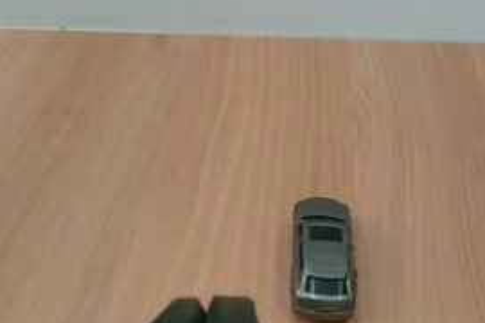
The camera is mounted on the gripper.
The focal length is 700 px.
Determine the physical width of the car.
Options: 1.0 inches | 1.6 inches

1.0 inches

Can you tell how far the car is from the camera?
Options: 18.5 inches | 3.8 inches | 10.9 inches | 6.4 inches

10.9 inches

